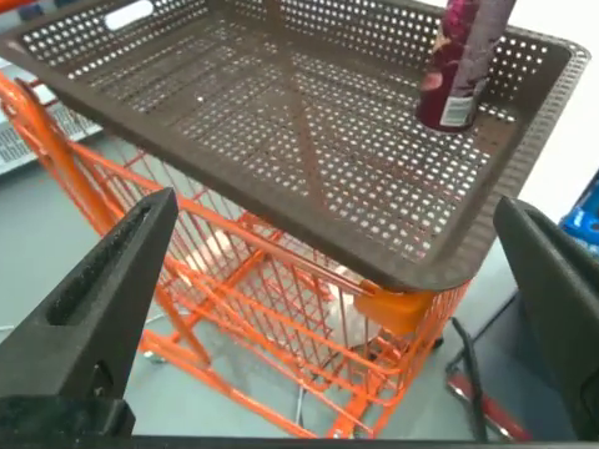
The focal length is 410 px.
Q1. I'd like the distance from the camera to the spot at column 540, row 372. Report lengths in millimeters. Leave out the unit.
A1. 962

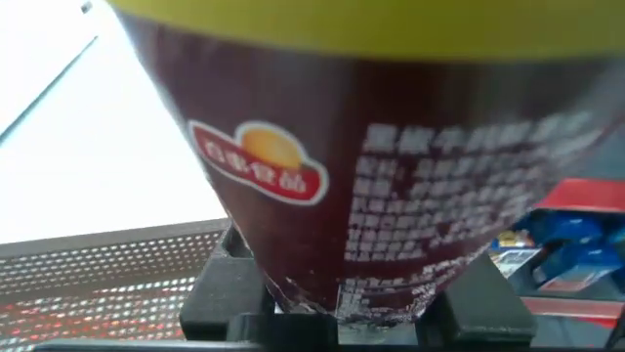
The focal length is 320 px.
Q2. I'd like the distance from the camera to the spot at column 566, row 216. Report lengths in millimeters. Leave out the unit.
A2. 452

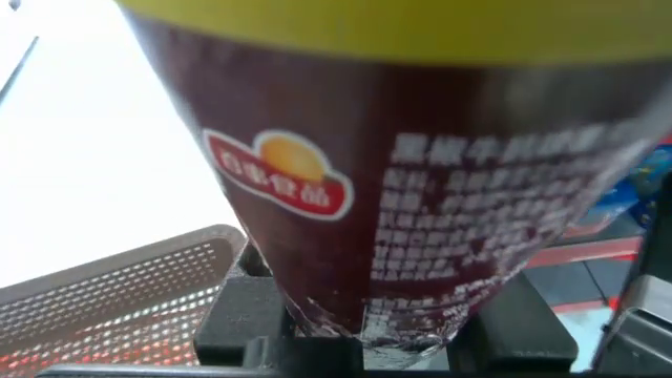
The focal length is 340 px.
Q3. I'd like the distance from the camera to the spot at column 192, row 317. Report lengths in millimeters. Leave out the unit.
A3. 391

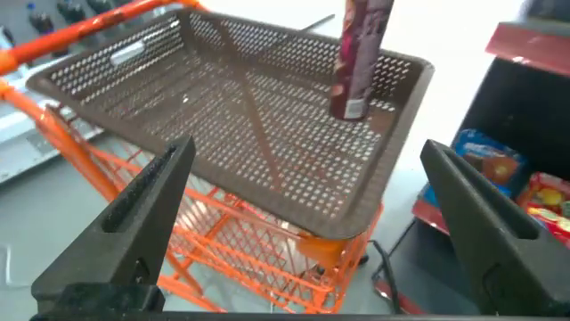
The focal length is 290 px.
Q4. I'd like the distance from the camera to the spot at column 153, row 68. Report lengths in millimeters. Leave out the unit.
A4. 592

